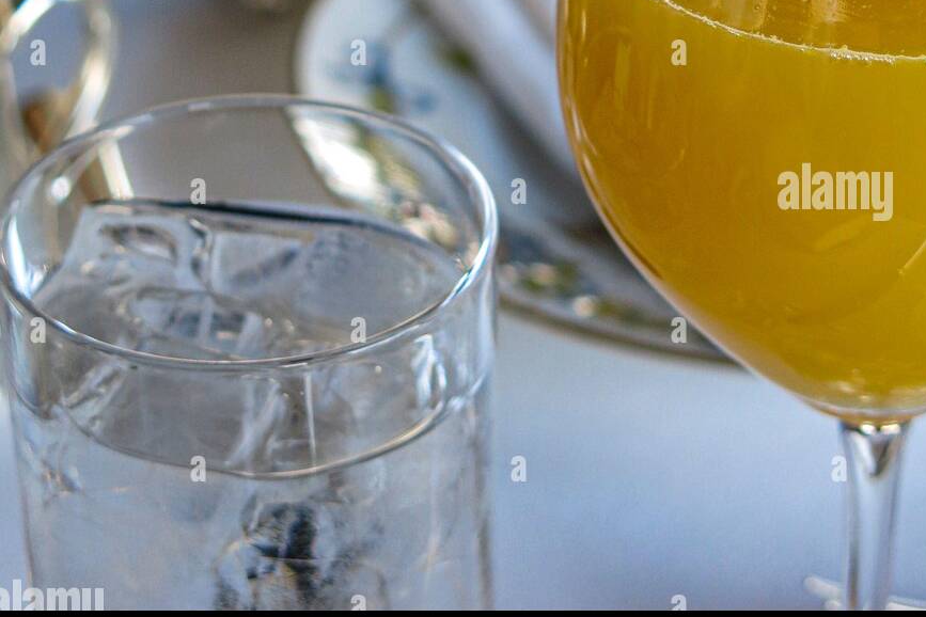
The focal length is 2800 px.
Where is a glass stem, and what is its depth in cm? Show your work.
Position in the image: (870, 509)
Opposite edges: (866, 607), (874, 424)
Apparent size = sqrt((874 - 866)^2 + (607 - 424)^2) = 183 px
Physical size: about 3.0 cm
Depth = focal length * physical size / apparent size = 2800 * 3.0 / 183 = 45.9 cm
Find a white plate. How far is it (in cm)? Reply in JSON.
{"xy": [474, 124], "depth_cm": 56.1}
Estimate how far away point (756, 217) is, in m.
0.431
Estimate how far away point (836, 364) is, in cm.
44.5
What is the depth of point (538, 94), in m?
0.549
